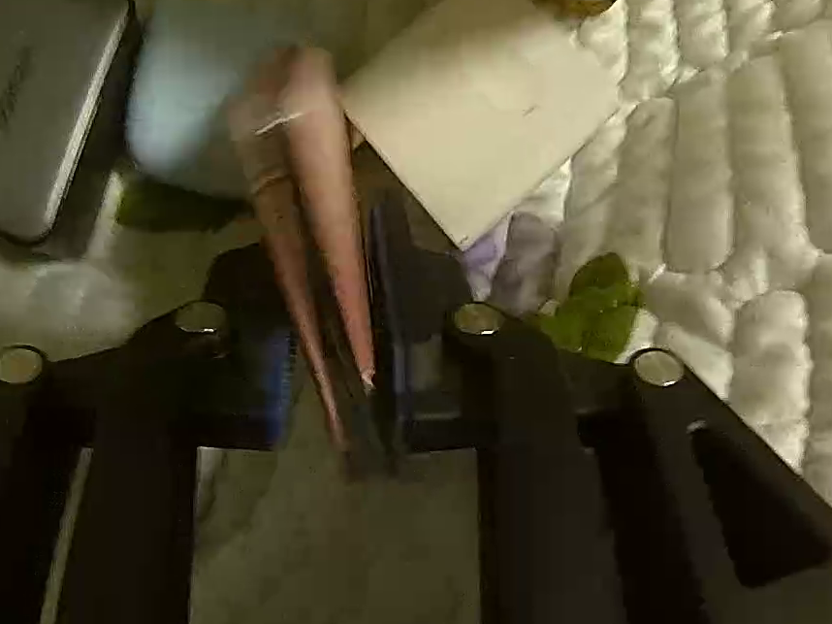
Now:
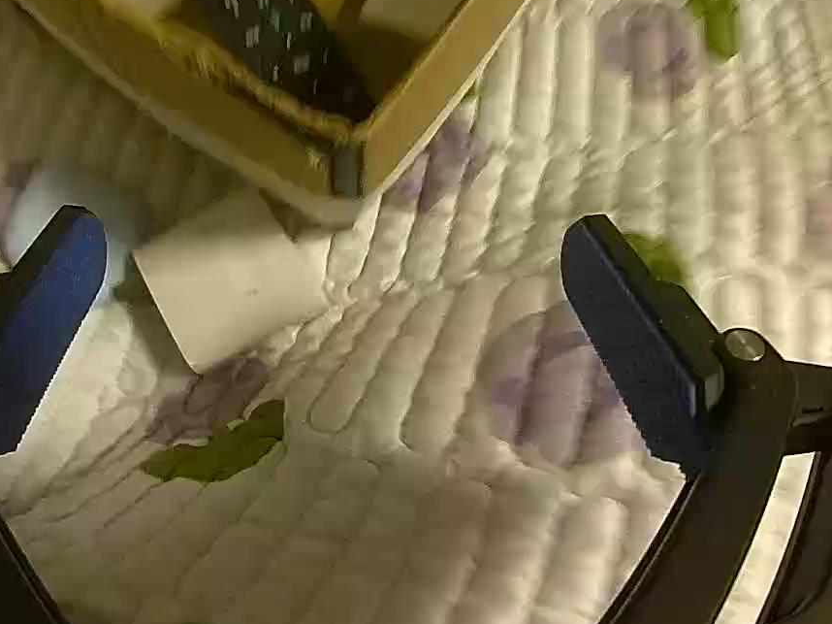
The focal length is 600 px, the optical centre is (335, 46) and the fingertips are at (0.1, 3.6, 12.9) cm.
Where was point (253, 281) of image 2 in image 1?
[525, 93]
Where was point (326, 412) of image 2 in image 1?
[687, 246]
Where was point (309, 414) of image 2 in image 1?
[666, 256]
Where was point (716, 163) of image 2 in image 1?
out of view
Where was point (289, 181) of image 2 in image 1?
out of view
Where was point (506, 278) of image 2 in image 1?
[827, 22]
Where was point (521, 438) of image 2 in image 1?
out of view
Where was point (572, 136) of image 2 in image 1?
out of view
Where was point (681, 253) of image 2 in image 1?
out of view
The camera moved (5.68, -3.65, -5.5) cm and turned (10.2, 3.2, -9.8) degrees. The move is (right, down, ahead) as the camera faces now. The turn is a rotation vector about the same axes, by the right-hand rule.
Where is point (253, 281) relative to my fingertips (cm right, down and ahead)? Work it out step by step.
In image 1: (525, 93)
Lens distortion: small
With the camera's turn undone = (525, 93) rotated by (-10.2, -3.2, 9.8) degrees = (475, 231)
Shift in x = 475 - 253 = 222 px
Pixels from centre = 475 - 335 = 140 px
Depth = (focal length × move right - pixels from centre × move ahead) / shift = (600 × 5.68 - 140 × (-5.5)) / 222 = (3408 - (-770)) / 222 = 4178 / 222 = 18.8 cm
Right of the camera ≈ -2.7 cm
Down from the camera ≈ 7.8 cm
Offset = (right, down, depth) - fingertips = (-2.7, 7.8, 18.8) - (0.1, 3.6, 12.9) = (-2.8, 4.2, 5.9) cm
Would the fingertips close on that exact spot? no
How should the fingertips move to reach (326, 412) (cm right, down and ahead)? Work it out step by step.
In image 1: (687, 246)
Lens distortion: too large to triangulate
Depth by eye ≈ 14.5 cm
Right of the camera ≈ -0.3 cm
Down from the camera ≈ 10.2 cm
Offset = (right, down, depth) - fingertips = (-0.3, 10.2, 14.5) - (0.1, 3.6, 12.9) = (-0.4, 6.6, 1.6) cm
Would the fingertips close on that exact spot? no
